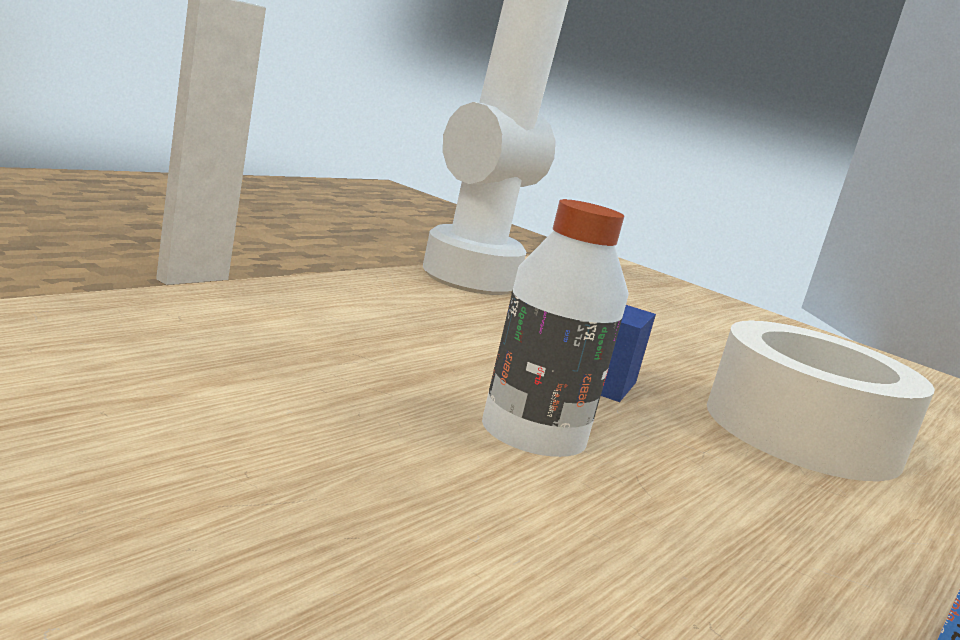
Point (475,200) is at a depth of 63.7 cm.
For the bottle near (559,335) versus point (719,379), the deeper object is point (719,379).
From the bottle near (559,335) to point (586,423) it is 4.9 cm.
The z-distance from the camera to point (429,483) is 35.3 cm.
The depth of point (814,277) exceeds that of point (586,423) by 492.4 cm.
